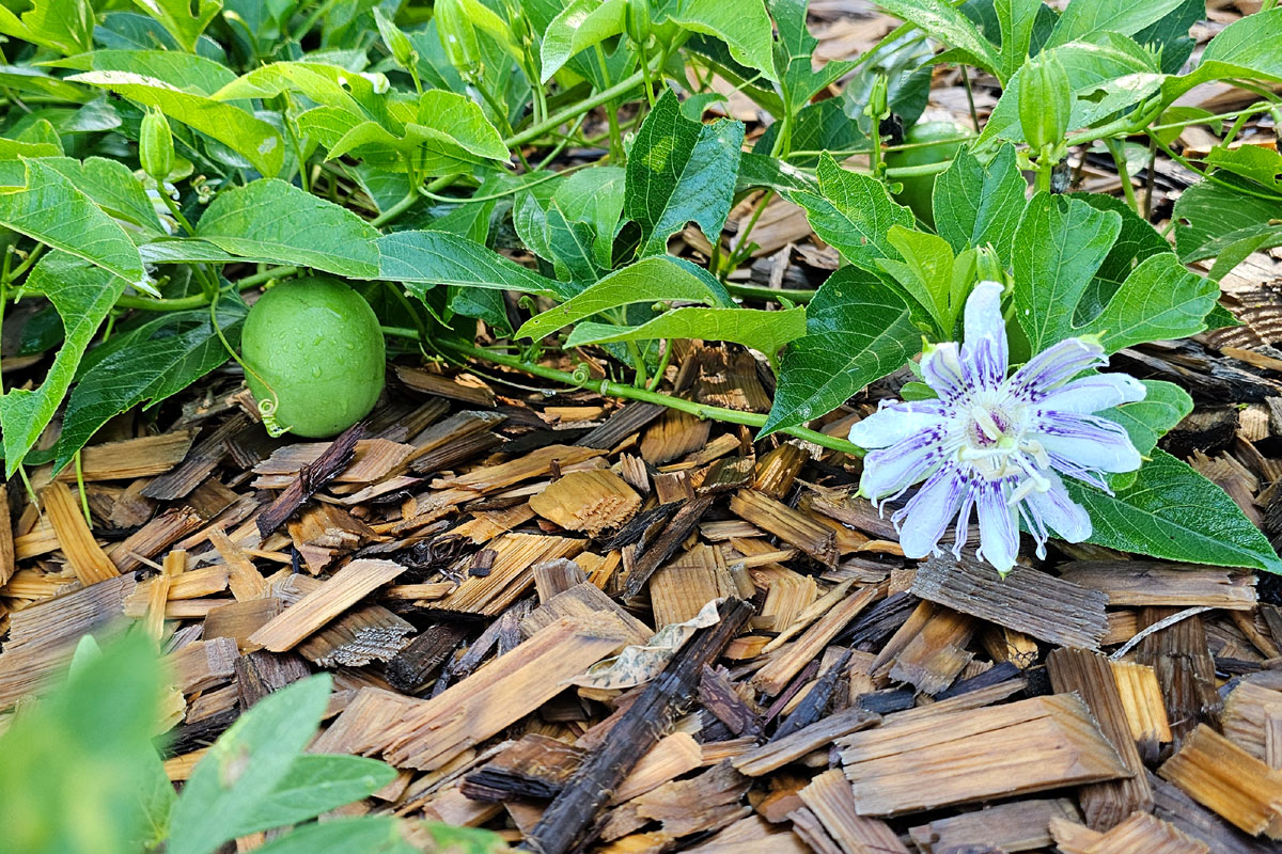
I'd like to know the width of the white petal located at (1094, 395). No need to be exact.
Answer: Around 9 millimetres.
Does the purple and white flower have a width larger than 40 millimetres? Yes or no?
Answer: Yes.
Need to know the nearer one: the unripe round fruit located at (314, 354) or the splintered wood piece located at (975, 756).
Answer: The splintered wood piece.
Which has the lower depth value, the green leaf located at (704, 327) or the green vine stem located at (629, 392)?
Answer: The green leaf.
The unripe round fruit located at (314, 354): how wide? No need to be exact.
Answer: Around 49 millimetres.
